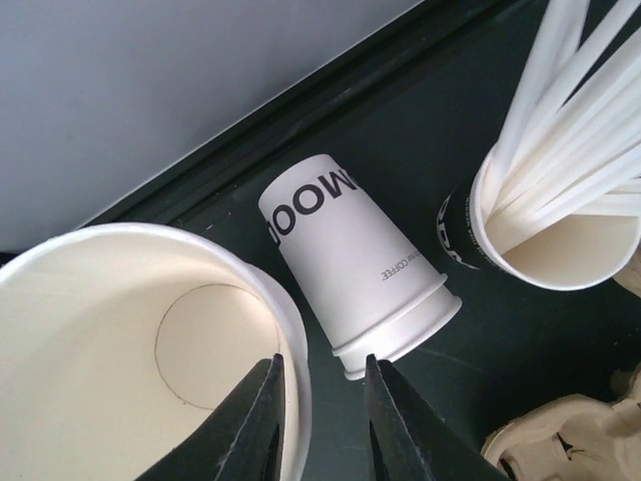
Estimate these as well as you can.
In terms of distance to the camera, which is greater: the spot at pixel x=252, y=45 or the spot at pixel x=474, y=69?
Farther: the spot at pixel x=474, y=69
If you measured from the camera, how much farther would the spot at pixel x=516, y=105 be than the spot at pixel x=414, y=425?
10.8 cm more distance.
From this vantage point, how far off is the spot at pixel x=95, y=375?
Somewhere near 14.0 cm.
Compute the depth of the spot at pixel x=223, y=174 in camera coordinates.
Close to 33.5 cm.
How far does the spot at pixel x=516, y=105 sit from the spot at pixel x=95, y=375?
I get 19.9 cm.
